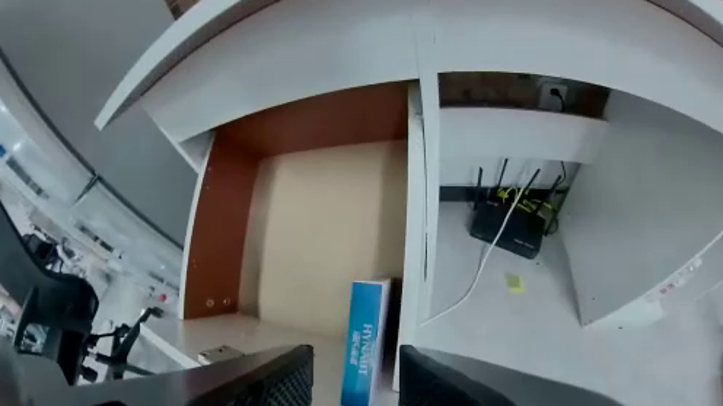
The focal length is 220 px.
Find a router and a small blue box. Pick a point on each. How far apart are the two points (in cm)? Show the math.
Router: pixel (518, 229), depth: about 74.3 cm
Small blue box: pixel (363, 345), depth: about 14.5 cm
Difference across the image: about 63.8 cm
Depth difference = 74.3 - 14.5 = 59.8 cm
Distance = sqrt(difference across the image^2 + depth difference^2) = sqrt(63.8^2 + 59.8^2) = 87.4 cm
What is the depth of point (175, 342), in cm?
19.4
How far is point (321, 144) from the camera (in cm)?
33.8
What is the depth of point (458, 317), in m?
0.688
